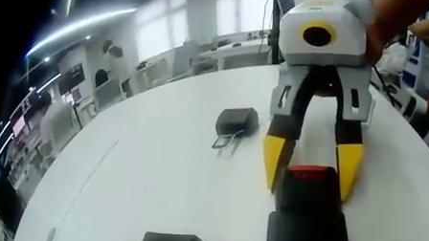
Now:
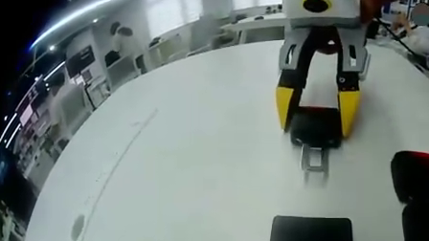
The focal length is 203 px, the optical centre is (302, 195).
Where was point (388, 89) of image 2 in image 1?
[320, 104]
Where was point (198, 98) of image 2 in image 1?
[150, 126]
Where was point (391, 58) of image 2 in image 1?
hidden
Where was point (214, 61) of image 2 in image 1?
[176, 90]
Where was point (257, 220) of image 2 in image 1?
[155, 229]
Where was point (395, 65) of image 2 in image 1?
hidden
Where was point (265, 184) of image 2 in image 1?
[169, 199]
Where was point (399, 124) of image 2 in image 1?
[315, 136]
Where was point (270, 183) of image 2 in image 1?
[173, 198]
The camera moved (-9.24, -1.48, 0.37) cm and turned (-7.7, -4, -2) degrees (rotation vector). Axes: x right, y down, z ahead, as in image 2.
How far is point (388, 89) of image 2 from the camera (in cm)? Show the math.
In image 1: (320, 104)
Lens distortion: too large to triangulate
Estimated depth ≈ 30.4 cm
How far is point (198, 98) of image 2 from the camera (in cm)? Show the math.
In image 1: (150, 126)
Lens distortion: too large to triangulate
Estimated depth ≈ 30.3 cm
